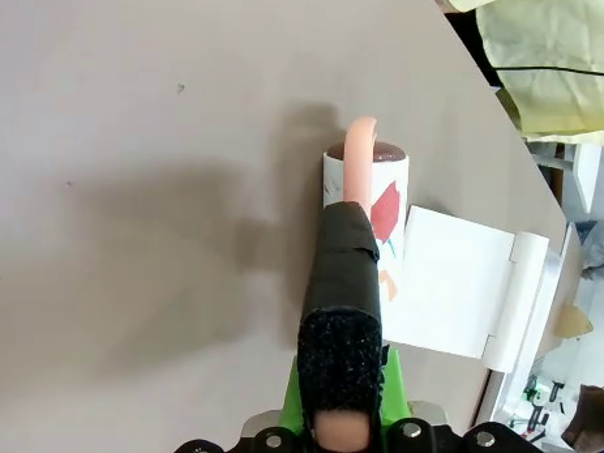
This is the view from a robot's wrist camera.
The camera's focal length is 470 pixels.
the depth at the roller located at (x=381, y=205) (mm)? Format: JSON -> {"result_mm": 228}
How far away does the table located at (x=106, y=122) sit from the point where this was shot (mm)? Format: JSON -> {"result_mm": 152}
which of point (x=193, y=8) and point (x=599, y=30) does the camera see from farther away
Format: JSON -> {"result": "point (x=599, y=30)"}
